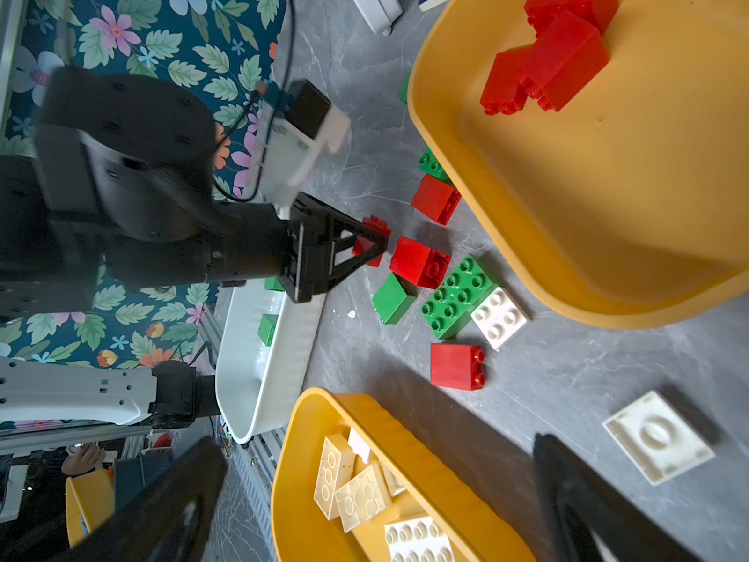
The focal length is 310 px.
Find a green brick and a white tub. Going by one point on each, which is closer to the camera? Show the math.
Green brick: at (467, 285), depth ≈ 24.5 cm
White tub: at (249, 367), depth ≈ 50.9 cm
Depths: 24.5 < 50.9
Closer: green brick
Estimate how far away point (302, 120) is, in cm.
21.6
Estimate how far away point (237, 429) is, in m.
0.421
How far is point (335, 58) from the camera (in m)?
0.497
